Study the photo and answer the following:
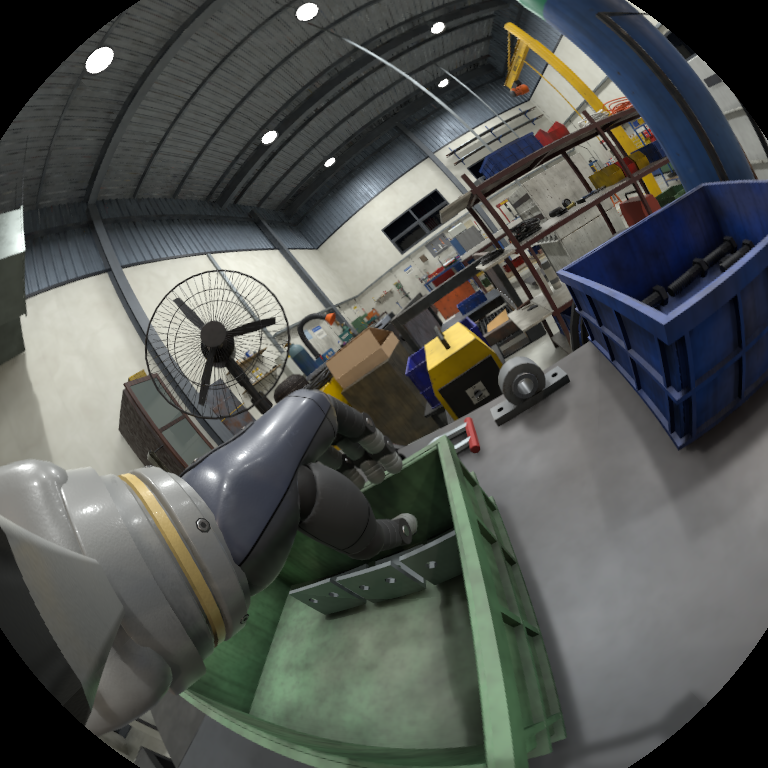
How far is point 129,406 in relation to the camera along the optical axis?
1.895 meters

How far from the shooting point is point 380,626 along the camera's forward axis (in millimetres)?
205

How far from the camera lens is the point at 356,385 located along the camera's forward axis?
2097 mm

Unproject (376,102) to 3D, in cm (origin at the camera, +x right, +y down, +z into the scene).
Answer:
(-26.9, -1010.1, 611.1)

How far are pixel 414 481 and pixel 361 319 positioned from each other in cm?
921.9

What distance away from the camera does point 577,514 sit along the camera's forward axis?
18.4cm

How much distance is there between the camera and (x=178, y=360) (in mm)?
3553

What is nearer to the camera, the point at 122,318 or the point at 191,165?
the point at 122,318

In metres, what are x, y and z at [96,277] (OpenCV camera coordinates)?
(-4.831, -1.790, 2.506)

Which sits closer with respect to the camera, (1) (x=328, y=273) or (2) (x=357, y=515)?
(2) (x=357, y=515)

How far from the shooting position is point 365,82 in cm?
483.0

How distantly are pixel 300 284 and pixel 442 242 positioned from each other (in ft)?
18.154

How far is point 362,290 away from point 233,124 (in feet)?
26.405

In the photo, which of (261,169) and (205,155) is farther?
(261,169)

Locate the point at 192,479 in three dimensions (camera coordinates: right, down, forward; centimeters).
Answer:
(-5.8, 2.9, 6.5)

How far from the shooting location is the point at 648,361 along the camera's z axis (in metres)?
0.167

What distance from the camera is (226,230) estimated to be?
6.224 meters

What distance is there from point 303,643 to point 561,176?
354.3 centimetres

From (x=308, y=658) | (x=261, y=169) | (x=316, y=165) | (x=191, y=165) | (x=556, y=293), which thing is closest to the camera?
(x=308, y=658)

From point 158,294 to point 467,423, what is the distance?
5.561 metres

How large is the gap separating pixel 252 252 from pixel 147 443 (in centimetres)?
648.3

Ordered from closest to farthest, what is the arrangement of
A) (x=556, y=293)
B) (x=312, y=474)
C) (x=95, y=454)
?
(x=312, y=474) < (x=556, y=293) < (x=95, y=454)

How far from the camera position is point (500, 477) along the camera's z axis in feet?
0.977
